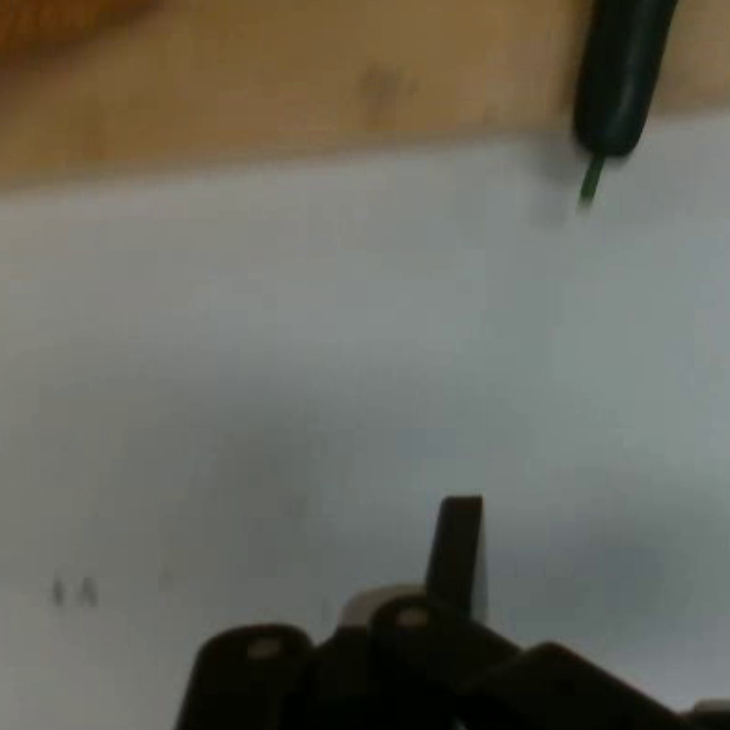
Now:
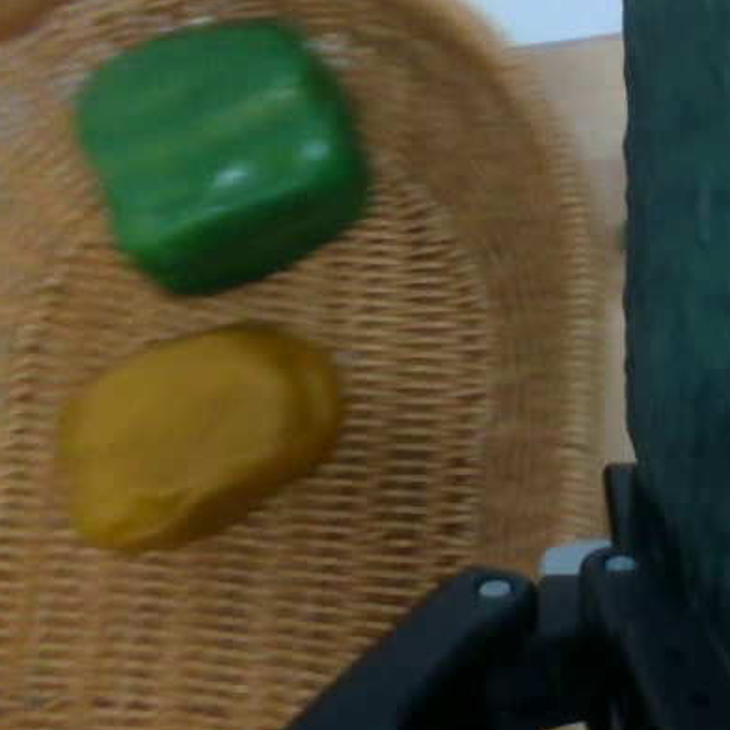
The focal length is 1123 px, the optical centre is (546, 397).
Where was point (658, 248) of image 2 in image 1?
out of view
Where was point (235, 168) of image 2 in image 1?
out of view
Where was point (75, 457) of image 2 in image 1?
out of view
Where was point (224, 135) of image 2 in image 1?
out of view
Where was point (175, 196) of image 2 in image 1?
out of view
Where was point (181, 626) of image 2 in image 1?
out of view
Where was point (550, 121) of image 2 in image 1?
out of view
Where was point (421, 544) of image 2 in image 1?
out of view
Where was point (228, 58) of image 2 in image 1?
out of view
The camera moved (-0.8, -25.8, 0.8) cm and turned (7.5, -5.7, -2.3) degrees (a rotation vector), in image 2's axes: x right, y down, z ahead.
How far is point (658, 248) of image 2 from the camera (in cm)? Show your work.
Match in image 1: out of view, so can't triangulate
Depth by eye: about 16.3 cm
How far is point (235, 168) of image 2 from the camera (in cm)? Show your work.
Match in image 1: out of view, so can't triangulate
Depth by eye: about 34.1 cm
